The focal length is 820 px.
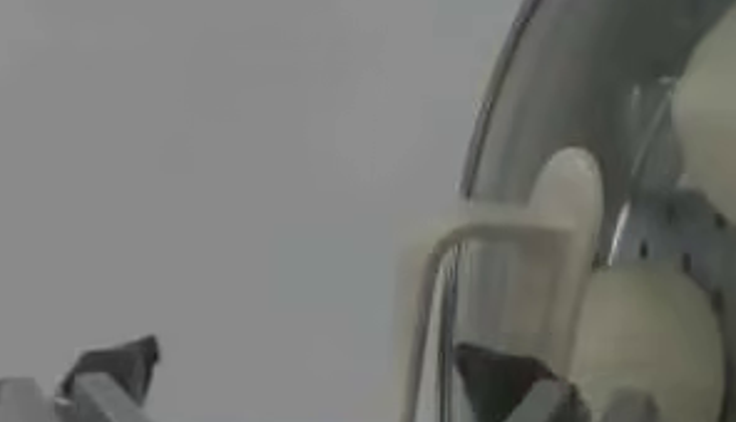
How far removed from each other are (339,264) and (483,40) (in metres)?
0.17

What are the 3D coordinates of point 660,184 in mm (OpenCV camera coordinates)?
(111, -11, 329)

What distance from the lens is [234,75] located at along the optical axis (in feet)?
1.67

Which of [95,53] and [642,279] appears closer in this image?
[642,279]

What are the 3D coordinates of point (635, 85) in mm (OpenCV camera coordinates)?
(98, -47, 313)

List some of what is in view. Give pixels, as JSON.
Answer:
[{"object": "handle", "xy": [570, 212]}]

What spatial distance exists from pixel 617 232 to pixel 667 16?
0.09 meters

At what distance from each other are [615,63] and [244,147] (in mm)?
268

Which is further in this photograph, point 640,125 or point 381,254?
point 381,254

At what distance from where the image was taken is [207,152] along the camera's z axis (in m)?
0.51

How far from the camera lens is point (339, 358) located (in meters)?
0.54

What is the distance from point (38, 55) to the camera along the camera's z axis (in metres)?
0.48

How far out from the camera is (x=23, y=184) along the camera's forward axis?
1.597 feet

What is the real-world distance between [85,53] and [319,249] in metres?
0.19

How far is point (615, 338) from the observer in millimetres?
296

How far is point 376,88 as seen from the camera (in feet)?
1.73

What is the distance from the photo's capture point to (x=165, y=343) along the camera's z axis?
1.700 ft

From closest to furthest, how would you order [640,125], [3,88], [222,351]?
1. [640,125]
2. [3,88]
3. [222,351]
